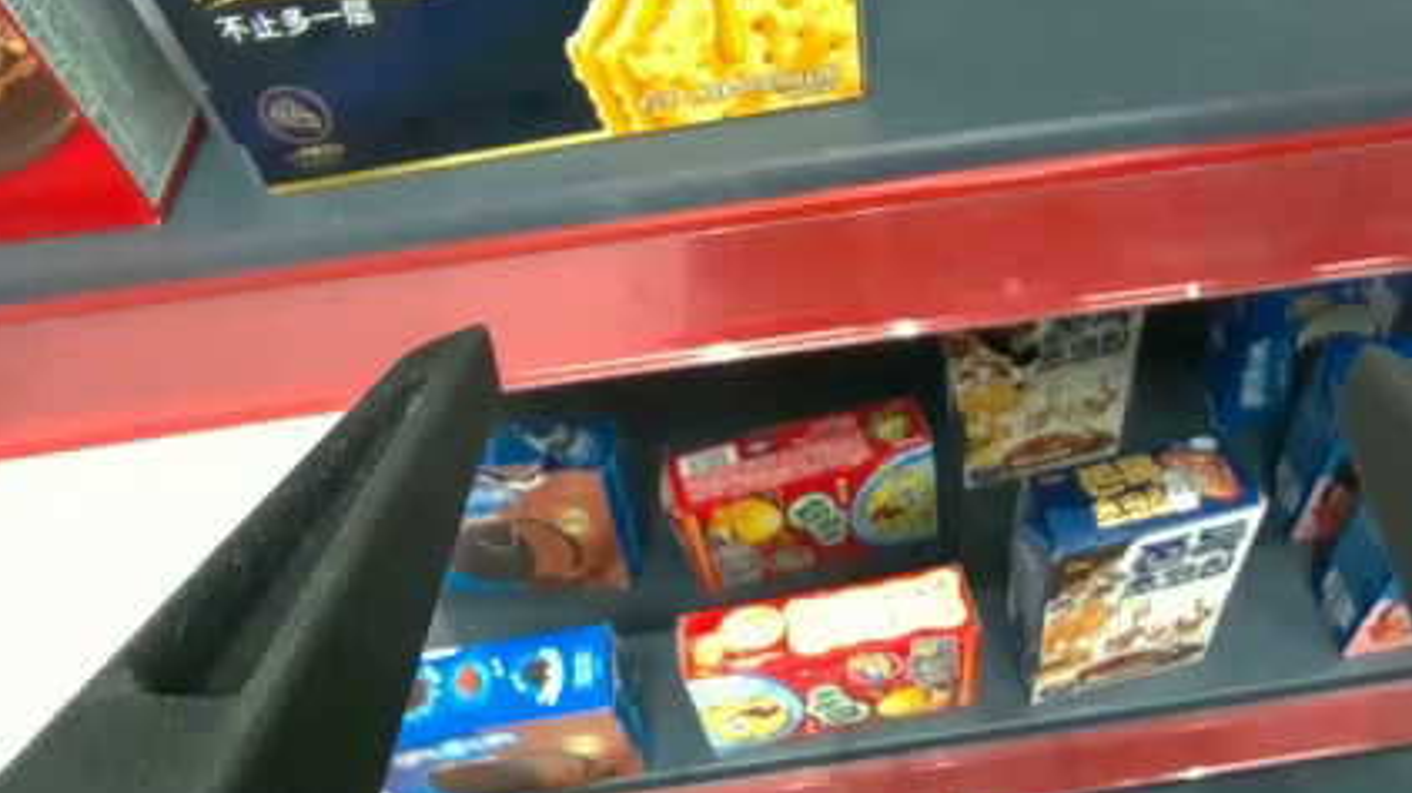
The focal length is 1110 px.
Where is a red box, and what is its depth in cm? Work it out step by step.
Location: (804, 493)
Edges: (678, 526), (931, 463)
Span in the image = √((931 - 678)² + (526 - 463)²) = 261 px
Real span ≈ 14.0 cm
Distance from the camera = focal length × real span / span in the image = 1110 × 14.0 / 261 = 59.5 cm
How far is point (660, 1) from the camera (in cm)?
25.1
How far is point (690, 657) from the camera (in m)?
0.557
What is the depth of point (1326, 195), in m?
0.283
